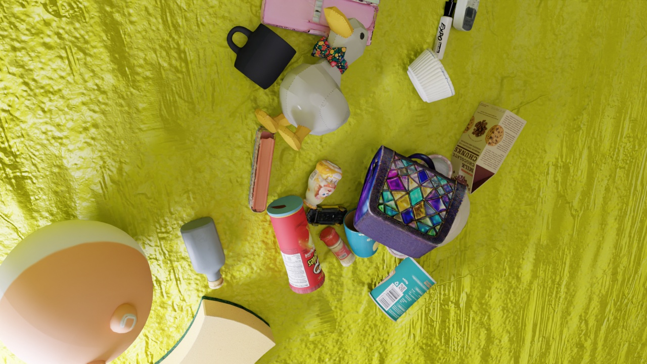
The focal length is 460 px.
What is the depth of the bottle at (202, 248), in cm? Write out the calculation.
Edge pixels: (194, 219), (217, 288)
Actual span across the line of sight: about 15.9 cm
Span in the image = sqrt((217 - 194)^2 + (288 - 219)^2) = 73 px
Depth = focal length * actual span / span in the image = 460 * 15.9 / 73 = 100.2 cm
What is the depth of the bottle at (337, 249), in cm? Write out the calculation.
Edge pixels: (323, 229), (352, 263)
Actual span across the line of sight: about 10.9 cm
Span in the image = sqrt((352 - 323)^2 + (263 - 229)^2) = 45 px
Depth = focal length * actual span / span in the image = 460 * 10.9 / 45 = 111.4 cm
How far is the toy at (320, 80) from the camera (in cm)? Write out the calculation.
Edge pixels: (362, 24), (284, 140)
Actual span across the line of sight: about 27.2 cm
Span in the image = sqrt((362 - 284)^2 + (140 - 24)^2) = 140 px
Depth = focal length * actual span / span in the image = 460 * 27.2 / 140 = 89.4 cm
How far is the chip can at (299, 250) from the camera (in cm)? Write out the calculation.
Edge pixels: (282, 196), (310, 292)
Actual span across the line of sight: about 22.6 cm
Span in the image = sqrt((310 - 282)^2 + (292 - 196)^2) = 100 px
Depth = focal length * actual span / span in the image = 460 * 22.6 / 100 = 104.0 cm
